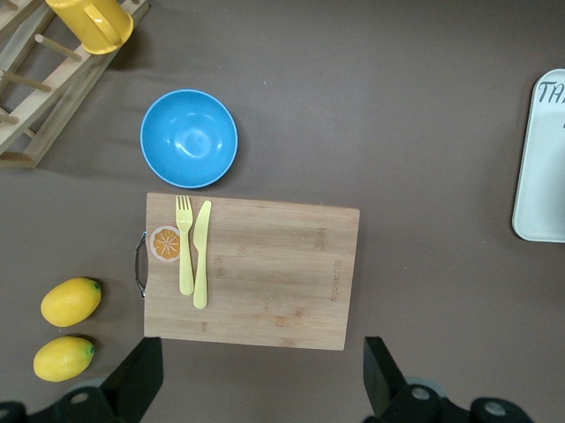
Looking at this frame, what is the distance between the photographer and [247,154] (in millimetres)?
530

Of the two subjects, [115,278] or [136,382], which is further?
[115,278]

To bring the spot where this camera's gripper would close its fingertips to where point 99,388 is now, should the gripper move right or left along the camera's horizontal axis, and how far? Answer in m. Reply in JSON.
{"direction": "left", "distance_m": 0.049}

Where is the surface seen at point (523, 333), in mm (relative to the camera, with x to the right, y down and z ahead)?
(407, 203, 580)

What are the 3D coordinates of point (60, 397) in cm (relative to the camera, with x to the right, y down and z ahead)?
(-38.4, 31.1, 57.9)

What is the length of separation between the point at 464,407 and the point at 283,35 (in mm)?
693

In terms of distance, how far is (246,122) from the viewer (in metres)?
0.523

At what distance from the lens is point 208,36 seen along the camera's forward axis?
50.5 cm

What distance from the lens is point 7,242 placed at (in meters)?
0.541

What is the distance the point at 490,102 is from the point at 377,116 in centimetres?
17.8

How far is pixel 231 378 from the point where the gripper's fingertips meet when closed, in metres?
0.477

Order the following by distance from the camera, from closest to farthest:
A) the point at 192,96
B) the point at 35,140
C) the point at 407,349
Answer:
1. the point at 192,96
2. the point at 35,140
3. the point at 407,349

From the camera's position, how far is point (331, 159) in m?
0.534

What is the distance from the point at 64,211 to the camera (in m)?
0.536

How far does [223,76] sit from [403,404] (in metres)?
0.507

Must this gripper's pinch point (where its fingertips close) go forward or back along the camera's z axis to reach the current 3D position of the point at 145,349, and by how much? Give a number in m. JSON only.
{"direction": "back", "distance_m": 0.029}

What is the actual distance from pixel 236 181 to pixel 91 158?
0.742 feet

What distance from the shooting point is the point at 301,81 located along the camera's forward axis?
1.694 feet

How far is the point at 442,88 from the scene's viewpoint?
0.522 meters

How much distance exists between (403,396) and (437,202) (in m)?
0.495

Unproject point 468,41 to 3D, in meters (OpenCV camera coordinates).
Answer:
(0.277, -0.263, 0.513)

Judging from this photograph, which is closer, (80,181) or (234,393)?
(80,181)

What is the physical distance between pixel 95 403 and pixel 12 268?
23.20 inches

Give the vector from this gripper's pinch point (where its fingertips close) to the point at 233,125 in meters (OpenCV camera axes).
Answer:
(-0.061, -0.186, 0.308)

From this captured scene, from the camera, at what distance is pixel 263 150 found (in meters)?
0.530

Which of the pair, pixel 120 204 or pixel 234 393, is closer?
pixel 120 204

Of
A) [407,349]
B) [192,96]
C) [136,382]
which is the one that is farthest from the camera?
[407,349]
